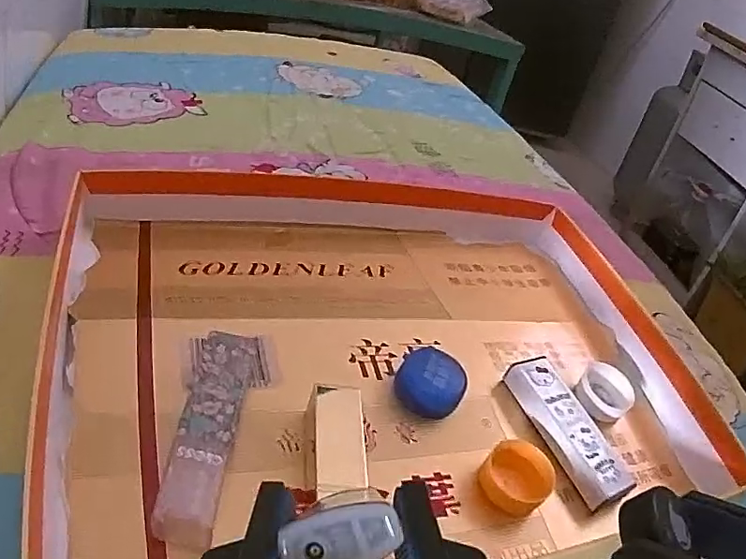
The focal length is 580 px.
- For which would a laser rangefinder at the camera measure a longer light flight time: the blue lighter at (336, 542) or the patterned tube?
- the patterned tube
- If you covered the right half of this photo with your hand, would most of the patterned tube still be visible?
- yes
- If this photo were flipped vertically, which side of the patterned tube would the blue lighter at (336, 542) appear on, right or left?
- right
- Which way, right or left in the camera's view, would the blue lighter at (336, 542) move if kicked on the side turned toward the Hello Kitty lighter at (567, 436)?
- left
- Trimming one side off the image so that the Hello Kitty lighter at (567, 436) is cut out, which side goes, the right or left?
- right
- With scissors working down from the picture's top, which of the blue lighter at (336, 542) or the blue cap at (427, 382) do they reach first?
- the blue cap
